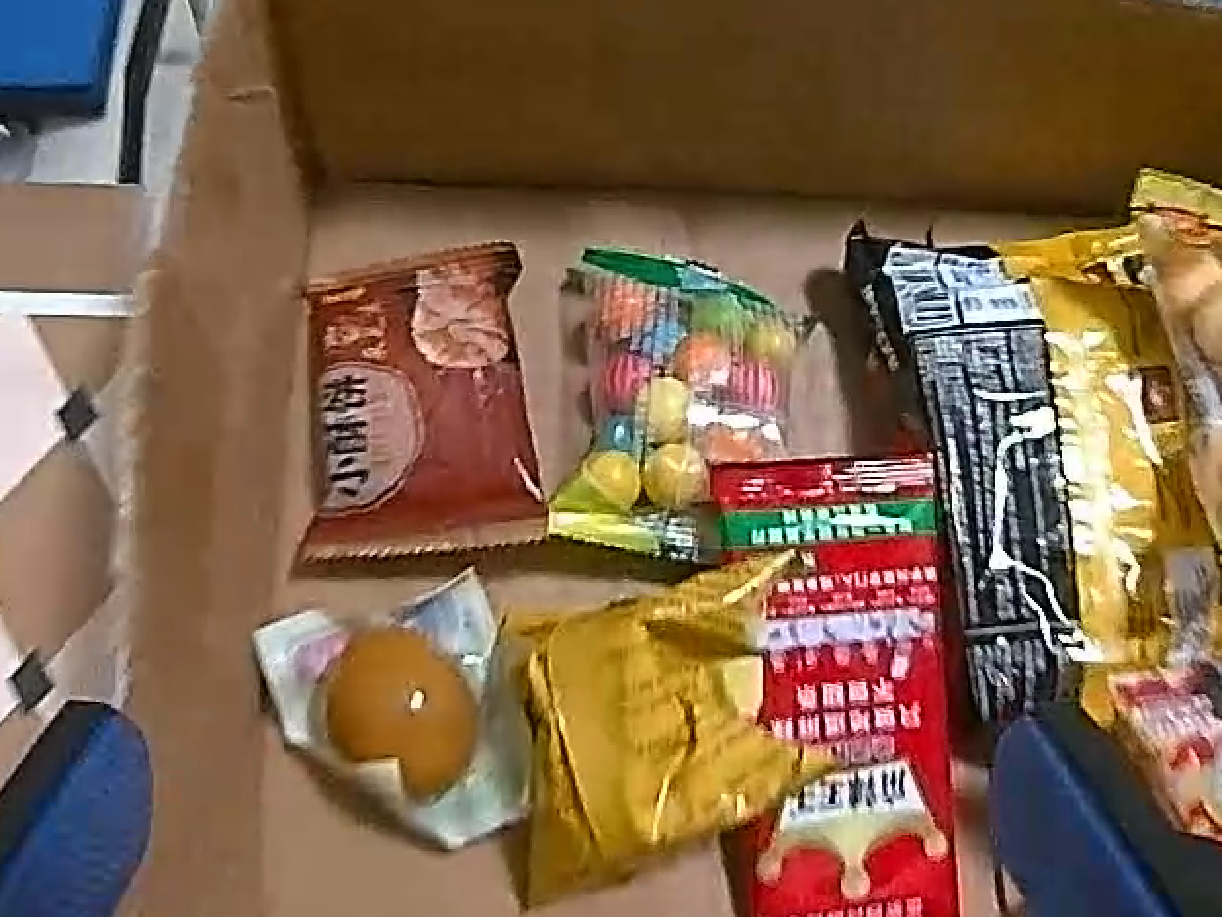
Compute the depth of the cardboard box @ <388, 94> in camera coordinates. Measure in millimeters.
337 millimeters.
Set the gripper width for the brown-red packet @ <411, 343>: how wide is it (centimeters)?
5.9 centimeters.
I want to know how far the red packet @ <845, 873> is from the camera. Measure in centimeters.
28.9 centimeters.
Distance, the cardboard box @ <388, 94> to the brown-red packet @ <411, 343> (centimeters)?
7.2 centimeters.
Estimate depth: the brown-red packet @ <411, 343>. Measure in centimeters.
33.5 centimeters.
